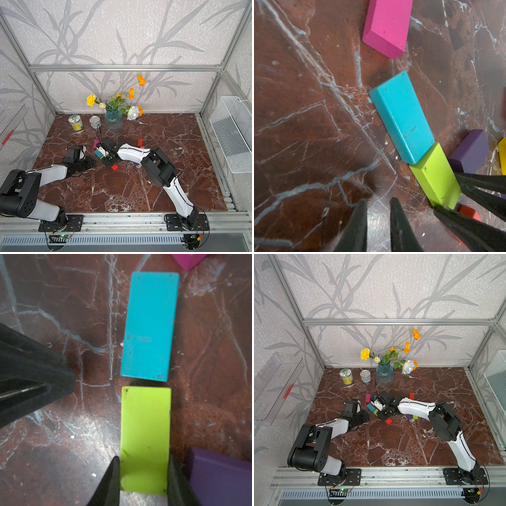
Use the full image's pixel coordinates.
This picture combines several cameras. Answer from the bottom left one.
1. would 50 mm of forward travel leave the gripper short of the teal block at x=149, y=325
no
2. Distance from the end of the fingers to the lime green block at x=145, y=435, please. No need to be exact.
approximately 2 cm
